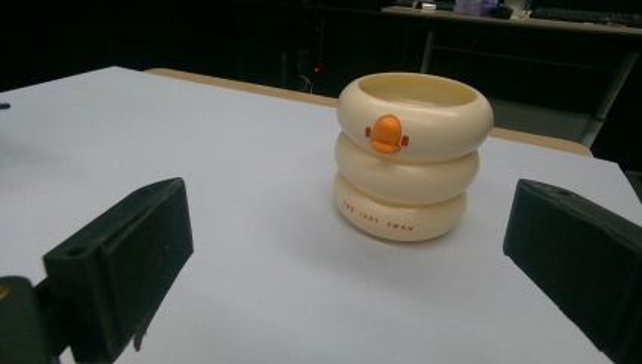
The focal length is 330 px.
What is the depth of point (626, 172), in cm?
156.8
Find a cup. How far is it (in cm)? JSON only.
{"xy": [412, 152], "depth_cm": 19.1}
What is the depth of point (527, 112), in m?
1.479
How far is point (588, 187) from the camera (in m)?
0.312
